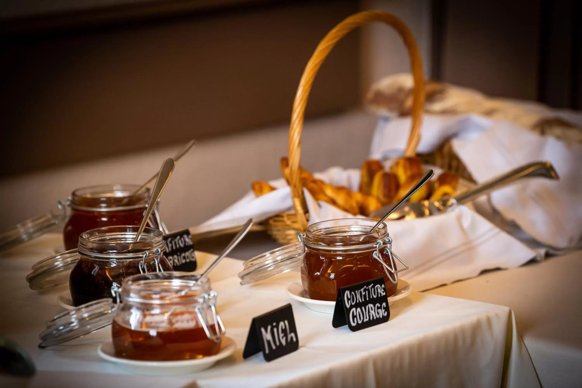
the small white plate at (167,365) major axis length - 111 millimeters
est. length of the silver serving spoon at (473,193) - 253 millimeters
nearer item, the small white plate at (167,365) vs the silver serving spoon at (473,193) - the small white plate
